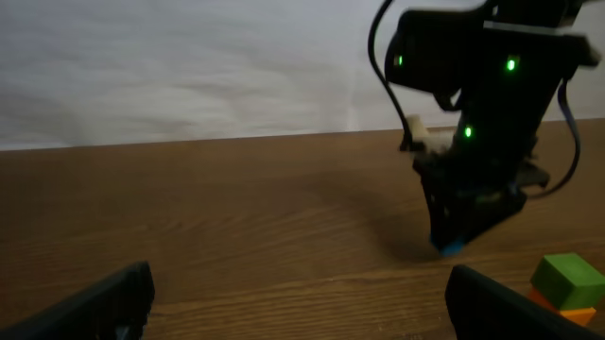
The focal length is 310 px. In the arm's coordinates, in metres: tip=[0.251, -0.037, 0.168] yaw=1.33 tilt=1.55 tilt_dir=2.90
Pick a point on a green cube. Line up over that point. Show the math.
Green cube: pixel (567, 280)
Going straight down, the gripper lands: below the image
Error right in the image ≈ 0.186 m
Error up in the image ≈ 0.094 m
Image right, in the arm's axes = (cos(yaw), sin(yaw)) = (cos(1.33), sin(1.33)) = (0.238, 0.971)
Image up, in the arm's axes = (-sin(yaw), cos(yaw)) = (-0.971, 0.238)
Move = error right · image right + error up · image up = 0.186 · (0.238, 0.971) + 0.094 · (-0.971, 0.238) = (-0.047, 0.203) m
Goal = tip + move = (0.251, -0.037) + (-0.047, 0.203) = (0.204, 0.166) m
Length of the move = √((-0.047)² + 0.203²) = 0.208 m
Lined up before moving (within 0.02 m)? 0.208 ≥ 0.02, so no
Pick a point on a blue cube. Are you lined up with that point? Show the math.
Blue cube: pixel (451, 248)
Going straight down, the gripper lands: below the image
Error right in the image ≈ 0.159 m
Error up in the image ≈ 0.190 m
Image right, in the arm's axes = (cos(yaw), sin(yaw)) = (cos(1.33), sin(1.33)) = (0.238, 0.971)
Image up, in the arm's axes = (-sin(yaw), cos(yaw)) = (-0.971, 0.238)
Move = error right · image right + error up · image up = 0.159 · (0.238, 0.971) + 0.190 · (-0.971, 0.238) = (-0.147, 0.200) m
Goal = tip + move = (0.251, -0.037) + (-0.147, 0.200) = (0.104, 0.163) m
Length of the move = √((-0.147)² + 0.200²) = 0.248 m
Lined up (within 0.02 m)? 0.248 ≥ 0.02, so no
